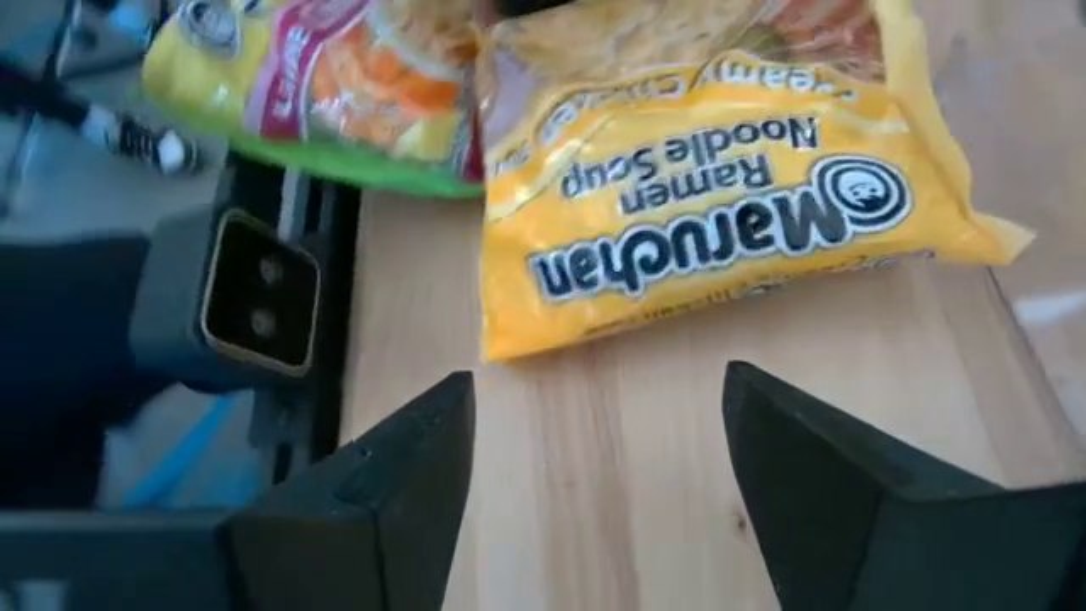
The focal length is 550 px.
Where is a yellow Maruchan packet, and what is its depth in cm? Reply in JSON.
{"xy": [725, 158], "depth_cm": 14.4}
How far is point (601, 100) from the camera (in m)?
0.159
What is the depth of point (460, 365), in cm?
18.3
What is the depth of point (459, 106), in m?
0.182
